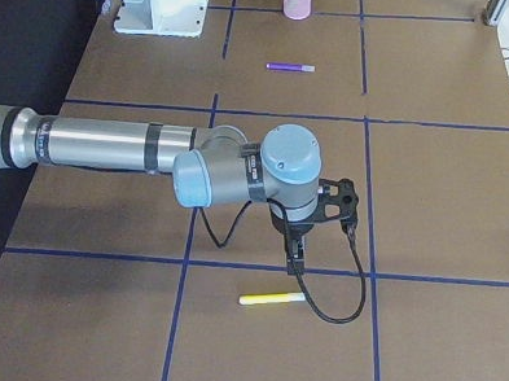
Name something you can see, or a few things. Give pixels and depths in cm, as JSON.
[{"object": "purple highlighter pen", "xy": [303, 68], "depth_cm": 134.0}]
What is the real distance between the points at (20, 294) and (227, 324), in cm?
43.3
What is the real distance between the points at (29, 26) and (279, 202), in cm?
94.6
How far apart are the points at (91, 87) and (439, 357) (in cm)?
105.5
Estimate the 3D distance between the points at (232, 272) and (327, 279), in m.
0.199
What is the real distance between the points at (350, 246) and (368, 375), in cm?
25.3
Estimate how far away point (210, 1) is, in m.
1.487
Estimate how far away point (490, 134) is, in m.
1.215
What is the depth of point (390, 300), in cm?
97.9
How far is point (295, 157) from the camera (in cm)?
59.6
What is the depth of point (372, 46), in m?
1.398
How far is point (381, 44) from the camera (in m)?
1.396
